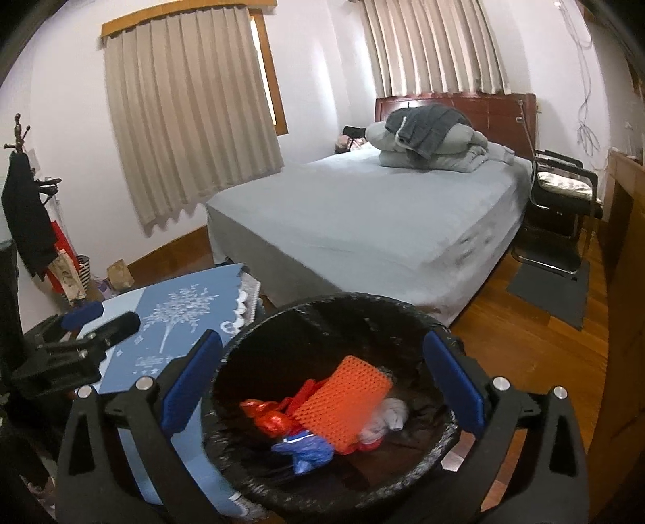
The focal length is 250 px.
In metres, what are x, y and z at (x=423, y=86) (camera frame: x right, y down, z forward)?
(0.953, -1.717, 1.779)

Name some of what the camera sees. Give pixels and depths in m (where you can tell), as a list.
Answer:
- orange mesh foam sleeve (343,399)
- grey-sheeted bed (363,218): 0.799 m
- crumpled blue wrapper (306,452): 0.271 m

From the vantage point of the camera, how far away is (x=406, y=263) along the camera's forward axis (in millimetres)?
550

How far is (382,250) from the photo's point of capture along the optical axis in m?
0.599

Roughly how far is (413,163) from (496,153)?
738 mm

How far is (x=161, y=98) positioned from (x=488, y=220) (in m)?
2.480

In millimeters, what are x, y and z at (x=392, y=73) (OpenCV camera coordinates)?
(706, -1976, 1916)

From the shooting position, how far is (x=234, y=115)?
1897 mm

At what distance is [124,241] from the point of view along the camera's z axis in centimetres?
171.5

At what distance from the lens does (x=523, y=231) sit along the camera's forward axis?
50.64 inches

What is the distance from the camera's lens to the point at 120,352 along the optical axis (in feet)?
1.235

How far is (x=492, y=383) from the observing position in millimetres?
67

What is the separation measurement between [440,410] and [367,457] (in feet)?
0.456

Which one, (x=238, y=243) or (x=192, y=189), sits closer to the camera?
(x=238, y=243)

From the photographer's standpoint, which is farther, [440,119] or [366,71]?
[366,71]

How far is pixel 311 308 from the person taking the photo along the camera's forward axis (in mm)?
399

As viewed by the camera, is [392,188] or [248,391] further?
[392,188]

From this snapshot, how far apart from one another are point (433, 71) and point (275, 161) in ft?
5.979
